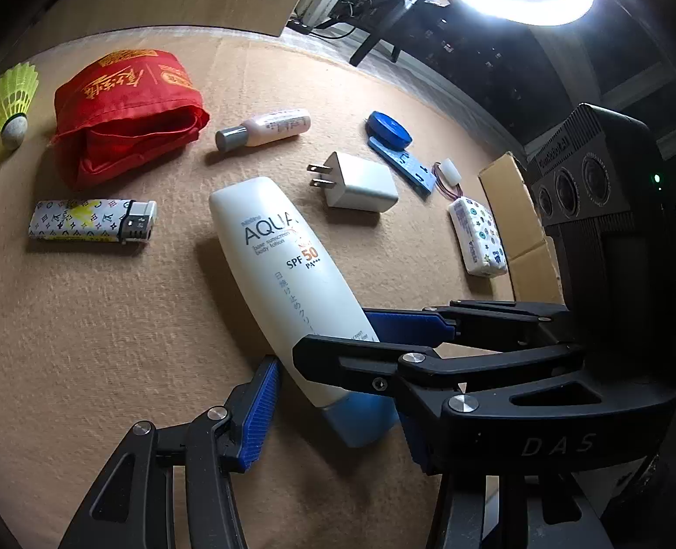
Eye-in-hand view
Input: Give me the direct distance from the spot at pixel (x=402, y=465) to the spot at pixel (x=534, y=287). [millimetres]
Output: approx. 247 millimetres
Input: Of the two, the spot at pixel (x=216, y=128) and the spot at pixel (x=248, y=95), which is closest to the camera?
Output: the spot at pixel (x=216, y=128)
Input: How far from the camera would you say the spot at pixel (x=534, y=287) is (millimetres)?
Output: approx. 253 millimetres
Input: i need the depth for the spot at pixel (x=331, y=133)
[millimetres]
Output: approx. 208 millimetres
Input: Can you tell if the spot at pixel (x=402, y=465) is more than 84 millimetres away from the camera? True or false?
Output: true
